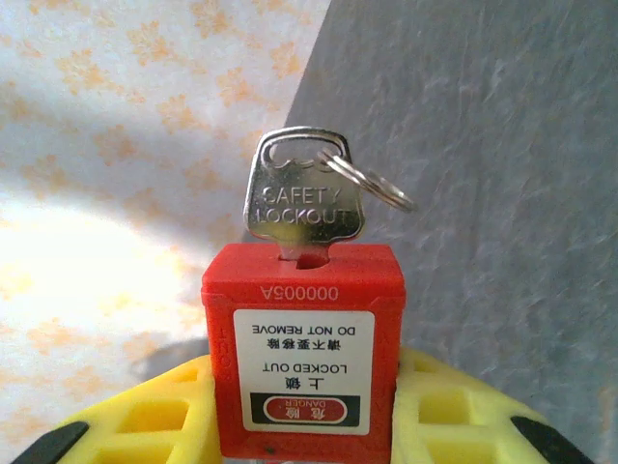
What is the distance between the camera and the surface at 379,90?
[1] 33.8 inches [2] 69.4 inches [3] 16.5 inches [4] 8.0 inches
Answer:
3
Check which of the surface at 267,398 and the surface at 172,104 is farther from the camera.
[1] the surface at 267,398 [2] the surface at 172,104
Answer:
2
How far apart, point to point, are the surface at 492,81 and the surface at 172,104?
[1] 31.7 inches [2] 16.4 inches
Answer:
2
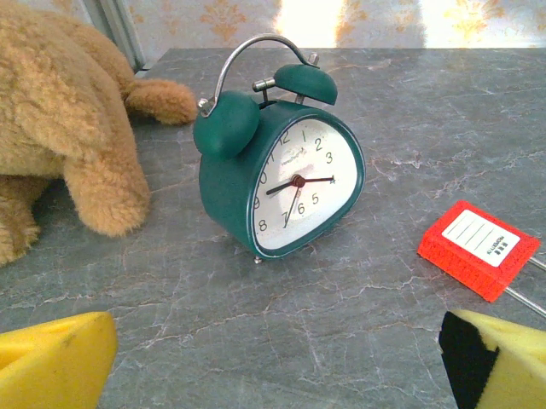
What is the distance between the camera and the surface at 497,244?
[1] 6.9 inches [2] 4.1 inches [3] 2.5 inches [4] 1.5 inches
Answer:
1
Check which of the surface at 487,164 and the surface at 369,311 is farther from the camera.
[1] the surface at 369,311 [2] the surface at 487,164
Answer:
2
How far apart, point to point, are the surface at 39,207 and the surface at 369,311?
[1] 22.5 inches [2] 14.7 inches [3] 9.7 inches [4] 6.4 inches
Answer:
3
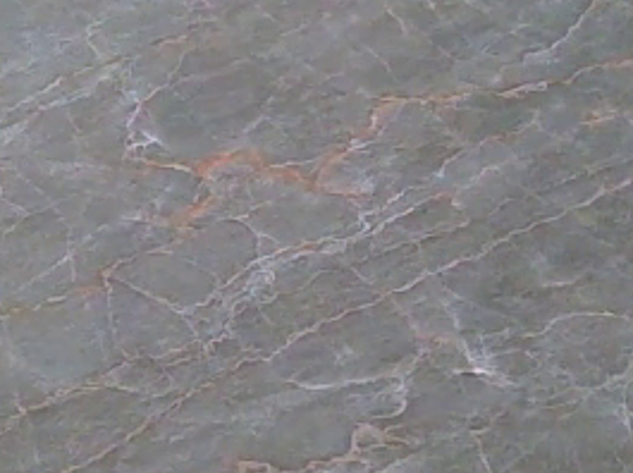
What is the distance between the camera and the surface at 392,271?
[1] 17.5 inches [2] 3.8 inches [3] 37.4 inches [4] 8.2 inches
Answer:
4
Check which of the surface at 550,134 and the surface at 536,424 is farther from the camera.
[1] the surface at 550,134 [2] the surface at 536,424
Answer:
1
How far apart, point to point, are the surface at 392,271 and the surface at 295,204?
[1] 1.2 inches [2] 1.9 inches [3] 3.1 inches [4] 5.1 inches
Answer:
1
